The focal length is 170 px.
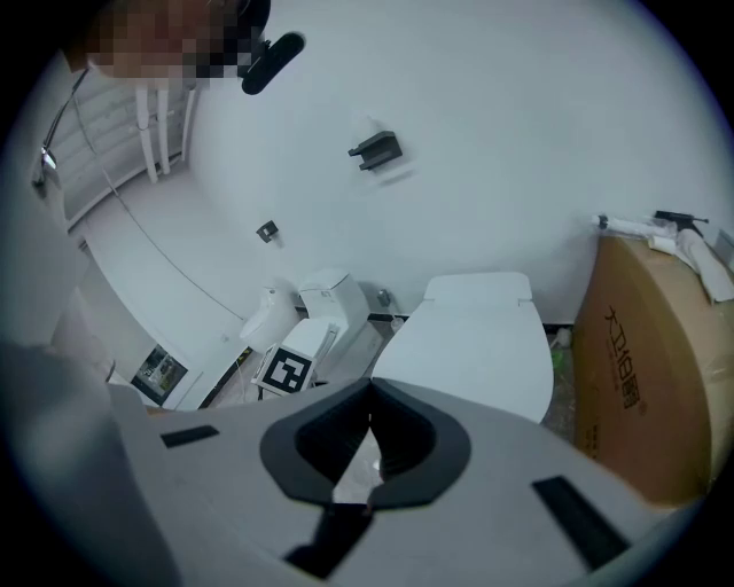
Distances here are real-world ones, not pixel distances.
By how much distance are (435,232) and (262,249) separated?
1.669 m

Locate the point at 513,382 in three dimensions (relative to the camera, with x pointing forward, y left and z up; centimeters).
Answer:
(33.5, -35.9, -21.9)

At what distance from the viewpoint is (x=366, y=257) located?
1.023 meters

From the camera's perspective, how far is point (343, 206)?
0.850 metres

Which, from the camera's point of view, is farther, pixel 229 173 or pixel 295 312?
pixel 295 312

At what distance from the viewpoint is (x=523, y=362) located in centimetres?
35.1

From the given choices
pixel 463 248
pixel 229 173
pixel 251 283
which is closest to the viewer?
pixel 463 248

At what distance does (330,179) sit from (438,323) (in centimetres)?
83.1

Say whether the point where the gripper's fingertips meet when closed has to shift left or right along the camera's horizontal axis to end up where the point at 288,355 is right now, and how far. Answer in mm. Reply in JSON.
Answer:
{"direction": "left", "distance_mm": 106}

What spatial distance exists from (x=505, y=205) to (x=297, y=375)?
2.597ft

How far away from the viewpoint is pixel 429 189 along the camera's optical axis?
60.6 cm

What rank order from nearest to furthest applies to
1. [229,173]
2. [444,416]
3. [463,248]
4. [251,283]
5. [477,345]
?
1. [444,416]
2. [477,345]
3. [463,248]
4. [229,173]
5. [251,283]

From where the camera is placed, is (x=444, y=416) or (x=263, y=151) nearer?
(x=444, y=416)

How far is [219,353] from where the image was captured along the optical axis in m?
1.784

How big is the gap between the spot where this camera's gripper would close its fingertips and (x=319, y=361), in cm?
80.0

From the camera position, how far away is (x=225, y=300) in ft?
6.193

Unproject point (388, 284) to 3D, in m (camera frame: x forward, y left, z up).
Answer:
(1.095, -0.114, 0.065)

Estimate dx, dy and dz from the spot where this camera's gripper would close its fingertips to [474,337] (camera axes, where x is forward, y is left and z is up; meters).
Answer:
(0.371, -0.325, -0.077)

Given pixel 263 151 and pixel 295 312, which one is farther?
pixel 295 312

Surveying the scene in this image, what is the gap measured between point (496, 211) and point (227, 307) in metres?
2.765

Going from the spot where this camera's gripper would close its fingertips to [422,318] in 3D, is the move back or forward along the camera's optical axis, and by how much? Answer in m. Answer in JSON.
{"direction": "forward", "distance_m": 0.519}

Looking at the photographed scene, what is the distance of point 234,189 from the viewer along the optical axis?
1153 millimetres

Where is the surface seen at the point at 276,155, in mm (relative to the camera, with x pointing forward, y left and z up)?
(774, 542, 814)

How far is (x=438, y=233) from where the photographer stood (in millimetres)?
714

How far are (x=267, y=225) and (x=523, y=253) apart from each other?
5.411ft

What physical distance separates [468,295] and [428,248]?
311mm

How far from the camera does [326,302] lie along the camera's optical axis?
3.209 feet
